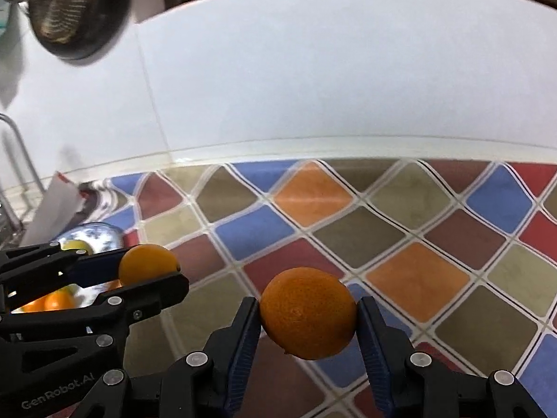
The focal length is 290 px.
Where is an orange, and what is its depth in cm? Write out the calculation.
Position in the image: (307, 313)
Endpoints: (280, 346), (337, 279)
Size in pixels = sqrt((337 - 280)^2 + (346 - 279)^2) = 88 px
Physical size: about 3.4 cm
Depth = focal length * physical size / size in pixels = 290 * 3.4 / 88 = 11.2 cm
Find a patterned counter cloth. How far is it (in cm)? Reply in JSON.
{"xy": [478, 259], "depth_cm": 23.4}
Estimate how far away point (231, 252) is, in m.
0.28
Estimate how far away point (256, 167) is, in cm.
32.8
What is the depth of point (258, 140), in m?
0.34
